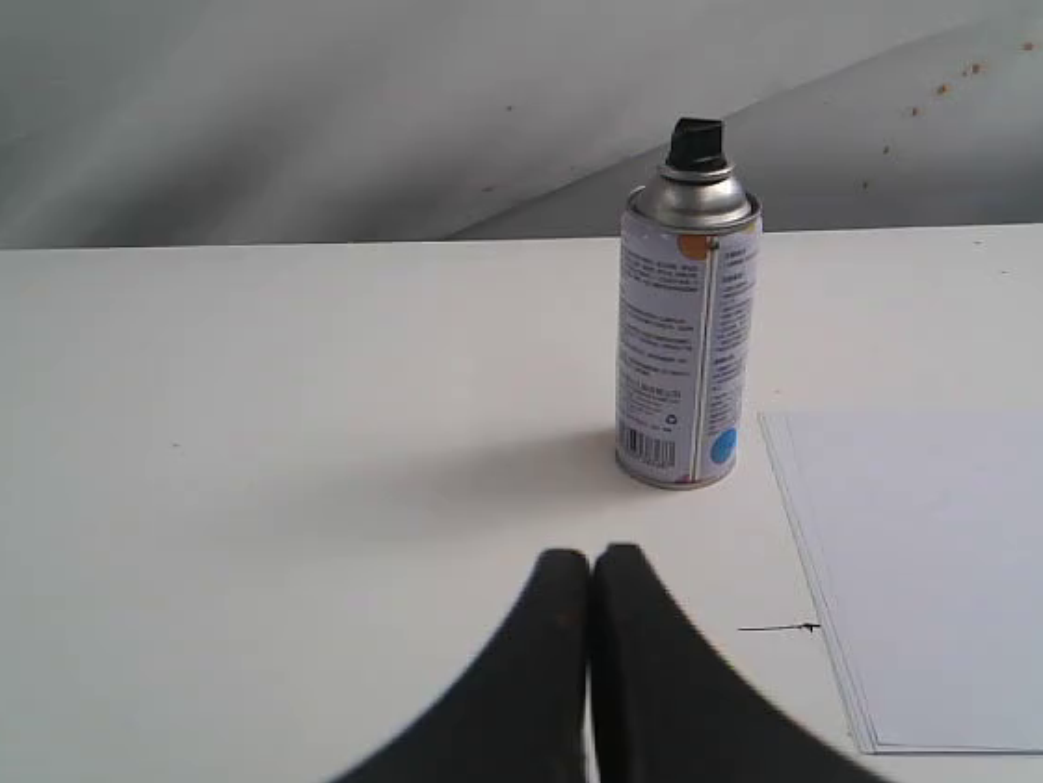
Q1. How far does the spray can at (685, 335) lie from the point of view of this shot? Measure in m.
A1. 0.384 metres

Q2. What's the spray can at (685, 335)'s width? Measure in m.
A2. 0.057 metres

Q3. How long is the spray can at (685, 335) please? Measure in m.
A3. 0.165 metres

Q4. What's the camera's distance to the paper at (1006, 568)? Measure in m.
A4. 0.386 metres

